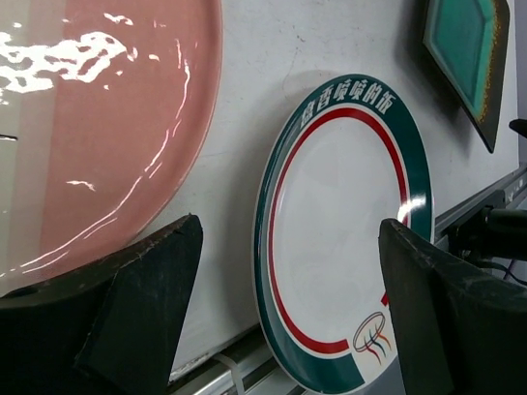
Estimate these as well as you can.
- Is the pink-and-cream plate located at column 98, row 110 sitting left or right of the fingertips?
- Left.
